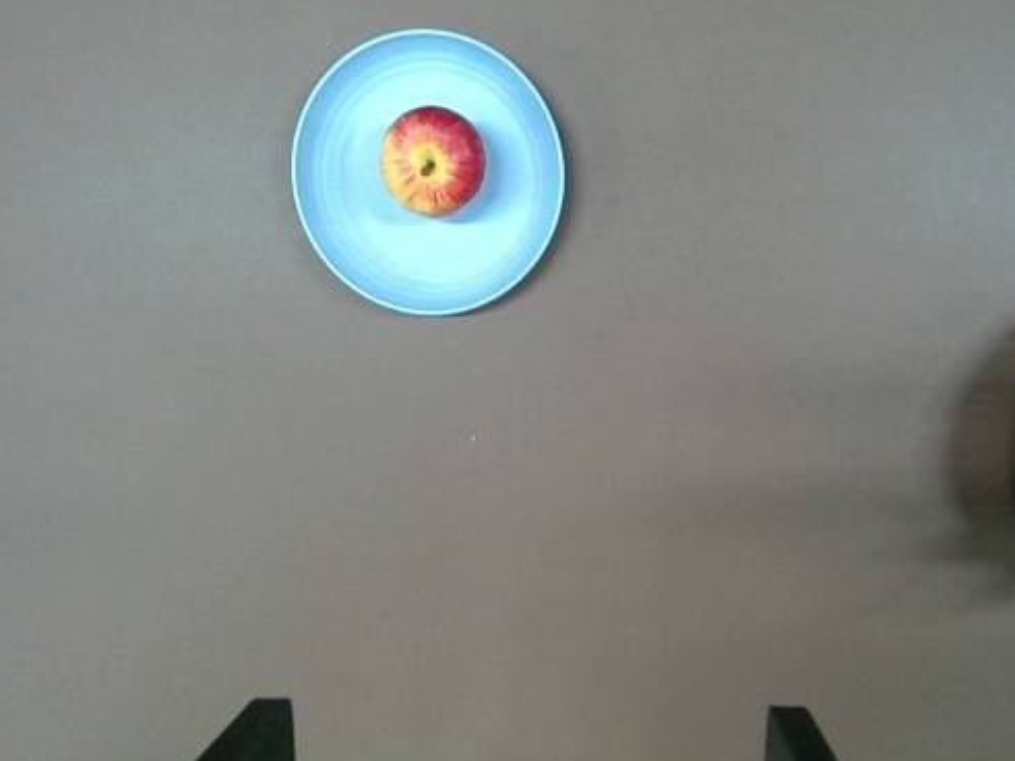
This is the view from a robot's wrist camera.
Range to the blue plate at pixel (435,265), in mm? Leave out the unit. 605
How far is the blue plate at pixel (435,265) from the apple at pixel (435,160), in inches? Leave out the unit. 3.5
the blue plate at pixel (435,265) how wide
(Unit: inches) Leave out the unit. 7.8
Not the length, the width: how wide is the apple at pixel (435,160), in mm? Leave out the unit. 69
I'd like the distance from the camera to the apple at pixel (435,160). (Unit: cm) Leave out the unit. 53.6
